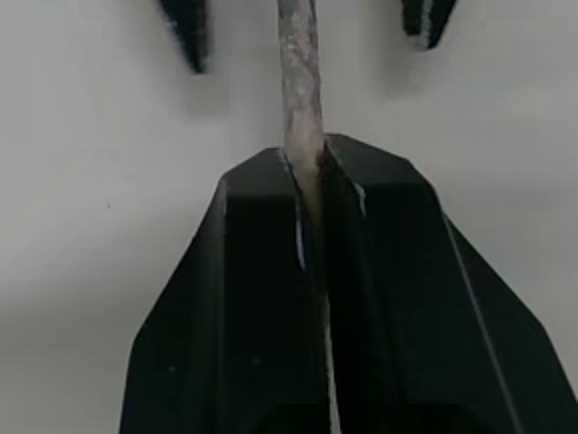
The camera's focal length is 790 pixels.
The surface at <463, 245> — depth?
about 0.076 m
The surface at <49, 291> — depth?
about 0.114 m
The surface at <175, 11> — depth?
about 0.097 m
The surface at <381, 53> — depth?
about 0.125 m
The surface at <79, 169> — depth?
about 0.117 m
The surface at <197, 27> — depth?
about 0.097 m
